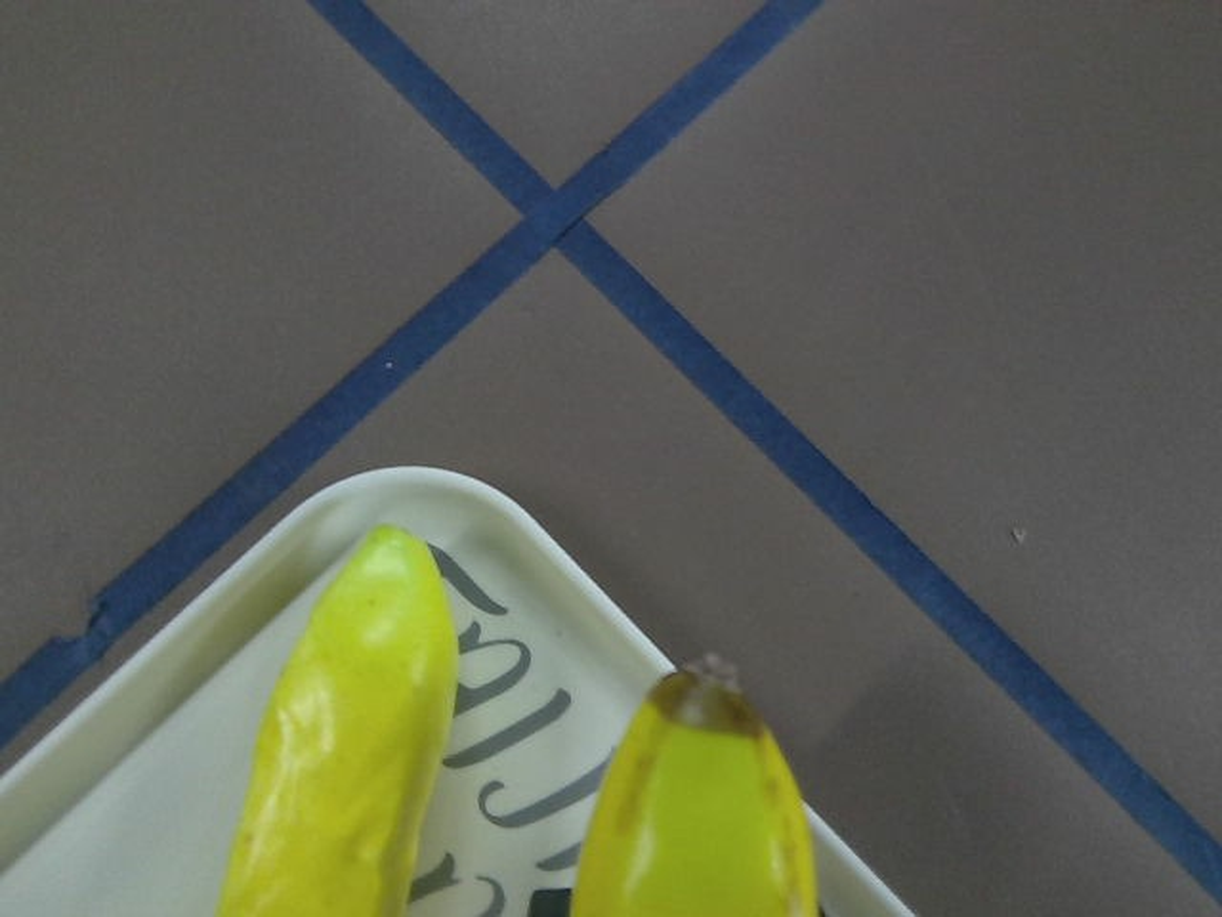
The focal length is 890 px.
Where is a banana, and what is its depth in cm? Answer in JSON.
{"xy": [354, 730], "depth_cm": 16.1}
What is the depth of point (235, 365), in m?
0.201
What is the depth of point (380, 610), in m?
0.168
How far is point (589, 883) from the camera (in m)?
0.129
